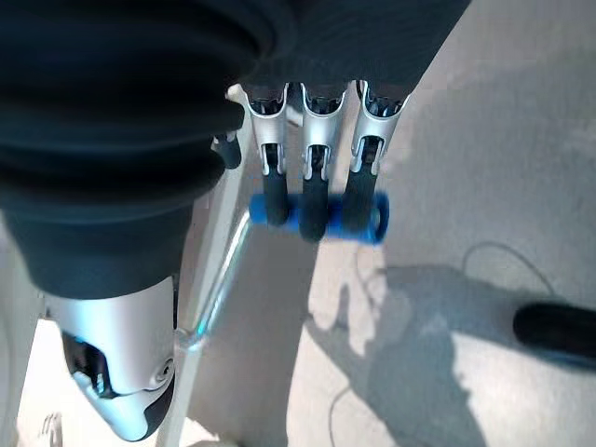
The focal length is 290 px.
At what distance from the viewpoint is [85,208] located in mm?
47

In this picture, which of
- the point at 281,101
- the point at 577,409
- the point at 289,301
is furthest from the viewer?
the point at 289,301

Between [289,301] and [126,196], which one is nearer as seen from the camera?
[126,196]

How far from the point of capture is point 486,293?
1.399 ft

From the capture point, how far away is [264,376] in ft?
1.889

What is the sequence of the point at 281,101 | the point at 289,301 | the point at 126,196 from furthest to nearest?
the point at 289,301, the point at 281,101, the point at 126,196

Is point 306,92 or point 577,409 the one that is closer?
point 306,92

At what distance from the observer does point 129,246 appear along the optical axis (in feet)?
0.201

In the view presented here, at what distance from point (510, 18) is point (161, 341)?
64.1 centimetres

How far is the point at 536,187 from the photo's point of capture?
16.20 inches

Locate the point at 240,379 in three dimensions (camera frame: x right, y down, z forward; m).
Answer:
(-0.089, 0.290, 0.603)

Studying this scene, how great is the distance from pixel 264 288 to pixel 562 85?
56.5 centimetres

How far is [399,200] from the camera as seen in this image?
0.492 meters

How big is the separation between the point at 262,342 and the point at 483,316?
0.378m

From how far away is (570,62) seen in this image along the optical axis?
0.405m

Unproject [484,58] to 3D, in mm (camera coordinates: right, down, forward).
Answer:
(313, -281, 460)

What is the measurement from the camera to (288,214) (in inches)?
6.01

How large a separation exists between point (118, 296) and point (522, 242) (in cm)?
50.7

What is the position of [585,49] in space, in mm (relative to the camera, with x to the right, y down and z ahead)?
(420, -263, 398)

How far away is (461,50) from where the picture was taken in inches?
18.73

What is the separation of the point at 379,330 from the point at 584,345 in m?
0.246

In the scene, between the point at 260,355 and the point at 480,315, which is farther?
the point at 260,355
